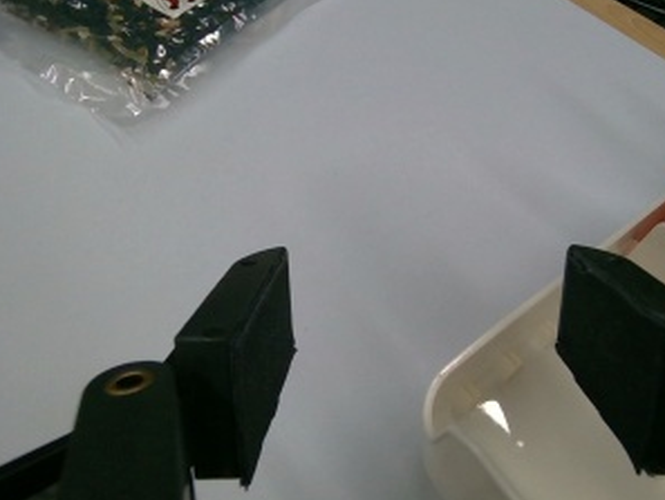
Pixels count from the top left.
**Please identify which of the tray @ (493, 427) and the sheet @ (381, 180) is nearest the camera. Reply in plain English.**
Looking at the tray @ (493, 427) and the sheet @ (381, 180), the camera sits closer to the tray.

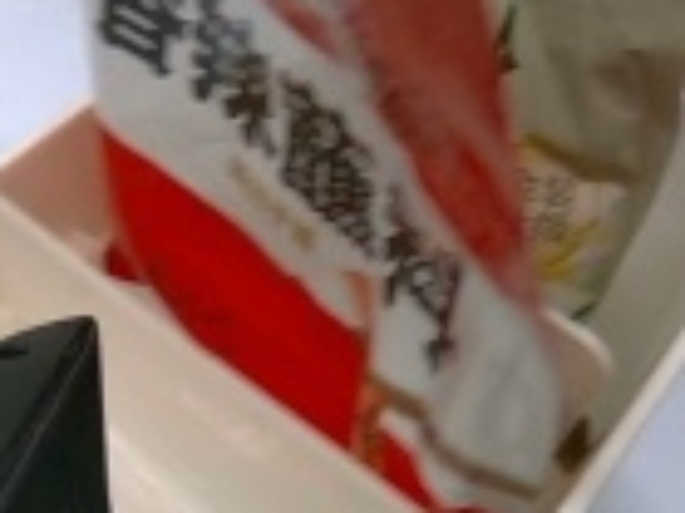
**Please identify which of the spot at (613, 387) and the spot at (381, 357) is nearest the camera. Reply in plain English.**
Looking at the spot at (613, 387) and the spot at (381, 357), the camera sits closer to the spot at (381, 357).

